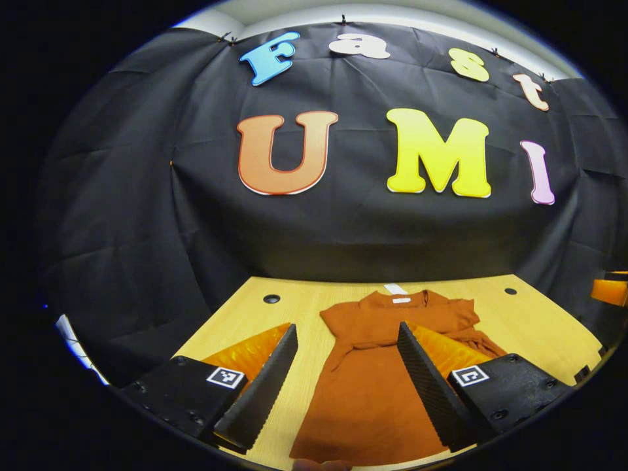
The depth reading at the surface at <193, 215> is 71cm.
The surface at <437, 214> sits 56cm from the camera.
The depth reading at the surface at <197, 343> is 41cm.
